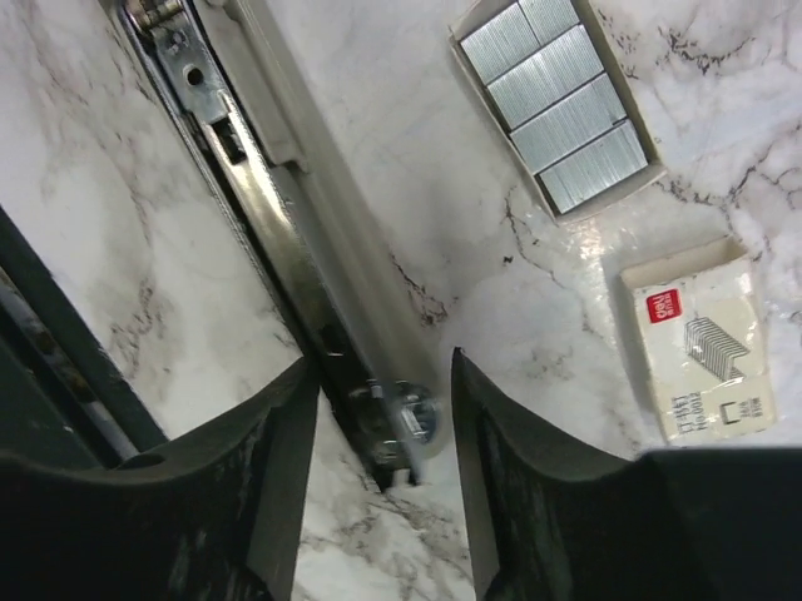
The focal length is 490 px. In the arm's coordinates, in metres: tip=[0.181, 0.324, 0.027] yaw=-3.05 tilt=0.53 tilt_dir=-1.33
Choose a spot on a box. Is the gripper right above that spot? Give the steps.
Box: pixel (692, 297)
Where the gripper would land: (384, 368)
Offset right in the image ~ 0.084 m
Offset up in the image ~ 0.026 m
Image right, in the arm's axes = (cos(yaw), sin(yaw)) = (cos(-3.05), sin(-3.05)) = (-0.996, -0.091)
Image up, in the arm's axes = (-sin(yaw), cos(yaw)) = (0.091, -0.996)
Move = offset right * image right + offset up * image up = 0.084 * (-0.996, -0.091) + 0.026 * (0.091, -0.996) = (-0.081, -0.034) m
Target = tip + move = (0.181, 0.324) + (-0.081, -0.034) = (0.100, 0.290) m
Distance to move = sqrt((-0.081)**2 + (-0.034)**2) = 0.088 m
Lined up (within 0.02 m)? 0.088 >= 0.02, so no
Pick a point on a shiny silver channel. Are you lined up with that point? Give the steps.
Shiny silver channel: pixel (173, 53)
Where the gripper would land: (384, 368)
Offset right in the image ~ -0.052 m
Offset up in the image ~ 0.087 m
Image right, in the arm's axes = (cos(yaw), sin(yaw)) = (cos(-3.05), sin(-3.05)) = (-0.996, -0.091)
Image up, in the arm's axes = (-sin(yaw), cos(yaw)) = (0.091, -0.996)
Move = offset right * image right + offset up * image up = -0.052 * (-0.996, -0.091) + 0.087 * (0.091, -0.996) = (0.060, -0.082) m
Target = tip + move = (0.181, 0.324) + (0.060, -0.082) = (0.241, 0.242) m
Distance to move = sqrt(0.060**2 + (-0.082)**2) = 0.102 m
Lined up (within 0.02 m)? 0.102 >= 0.02, so no
